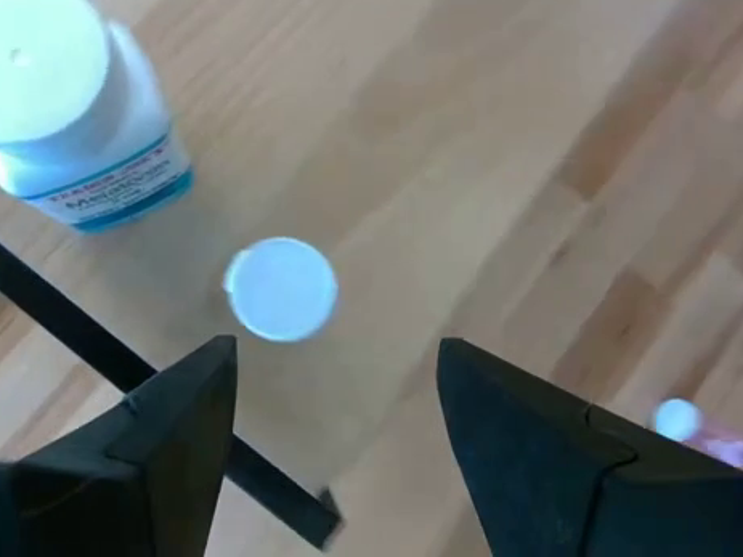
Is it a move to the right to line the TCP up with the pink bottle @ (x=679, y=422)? yep
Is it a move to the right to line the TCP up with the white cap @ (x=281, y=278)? nope
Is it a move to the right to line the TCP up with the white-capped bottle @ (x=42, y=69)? nope
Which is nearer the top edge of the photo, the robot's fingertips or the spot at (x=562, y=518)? The robot's fingertips are nearer the top of the photo than the spot at (x=562, y=518).
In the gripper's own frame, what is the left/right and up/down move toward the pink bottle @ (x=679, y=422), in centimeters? To center the pink bottle @ (x=679, y=422) on the tool axis, the gripper moves 23.2 cm to the right and 14.7 cm down.
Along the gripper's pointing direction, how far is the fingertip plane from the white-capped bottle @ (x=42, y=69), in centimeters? That'd be 2.4 cm.
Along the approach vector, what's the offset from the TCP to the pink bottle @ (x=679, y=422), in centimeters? Roughly 18.1 cm ahead of the tips.
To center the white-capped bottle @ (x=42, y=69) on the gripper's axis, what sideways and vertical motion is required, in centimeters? Go 6.6 cm to the left and 5.9 cm up.
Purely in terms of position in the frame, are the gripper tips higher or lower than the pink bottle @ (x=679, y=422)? The gripper tips are higher in the frame.
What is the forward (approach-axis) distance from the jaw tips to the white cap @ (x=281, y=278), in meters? About 0.027 m, forward only.
